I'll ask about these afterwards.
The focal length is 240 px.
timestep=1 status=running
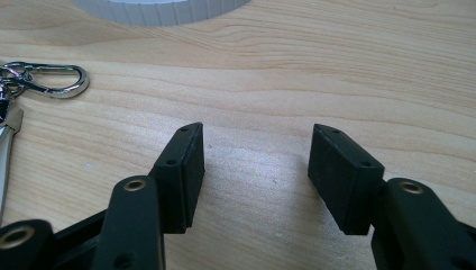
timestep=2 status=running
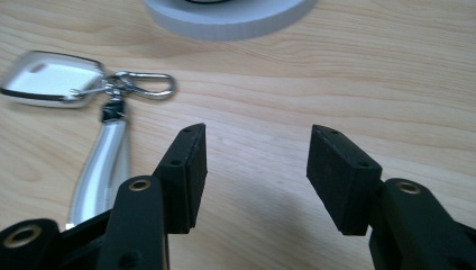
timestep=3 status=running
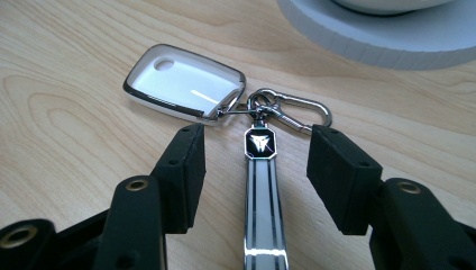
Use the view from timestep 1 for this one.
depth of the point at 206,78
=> 13.5 cm
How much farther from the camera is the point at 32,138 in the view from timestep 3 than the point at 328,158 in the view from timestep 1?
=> 6.4 cm
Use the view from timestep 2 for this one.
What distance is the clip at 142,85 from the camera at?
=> 17.5 cm
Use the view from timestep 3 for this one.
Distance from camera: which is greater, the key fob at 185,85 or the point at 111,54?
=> the point at 111,54
